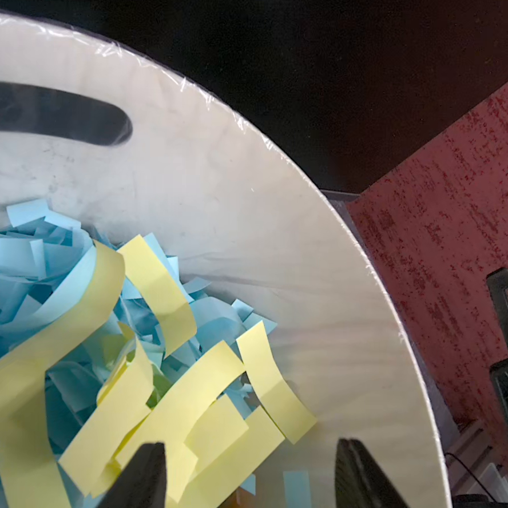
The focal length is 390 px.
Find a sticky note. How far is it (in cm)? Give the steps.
Pixel: (295, 421)
Opposite edges: (244, 332), (301, 435)
Size in pixels = √((301 - 244)² + (435 - 332)²) = 118 px
True size ≈ 6.2 cm
Depth = focal length · true size / size in pixels = 390 · 6.2 / 118 = 20.5 cm
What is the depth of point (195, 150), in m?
0.210
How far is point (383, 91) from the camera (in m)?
0.323
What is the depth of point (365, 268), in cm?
19.7
